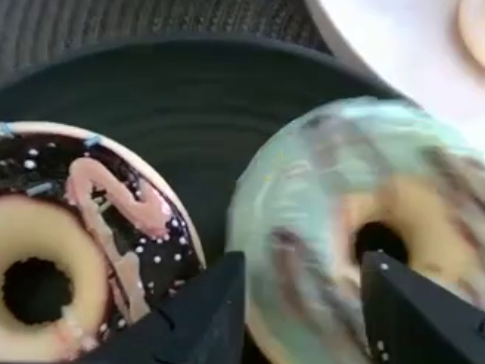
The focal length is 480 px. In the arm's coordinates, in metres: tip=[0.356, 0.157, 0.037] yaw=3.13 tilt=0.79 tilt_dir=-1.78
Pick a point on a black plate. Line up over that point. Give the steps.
Black plate: pixel (190, 85)
Spot straight below the gripper: (296, 275)
Gap right in the image ≈ -0.027 m
Gap up in the image ≈ 0.061 m
Image right, in the arm's axes = (cos(yaw), sin(yaw)) = (cos(3.13), sin(3.13)) = (-1.000, 0.012)
Image up, in the arm's axes = (-sin(yaw), cos(yaw)) = (-0.012, -1.000)
Move = gap right · image right + gap up · image up = -0.027 · (-1.000, 0.012) + 0.061 · (-0.012, -1.000) = (0.026, -0.061) m
Goal = tip + move = (0.356, 0.157) + (0.026, -0.061) = (0.382, 0.096) m
Length of the move = √(0.026² + (-0.061)²) = 0.066 m
Lined up before moving (within 0.02 m)? 0.066 ≥ 0.02, so no
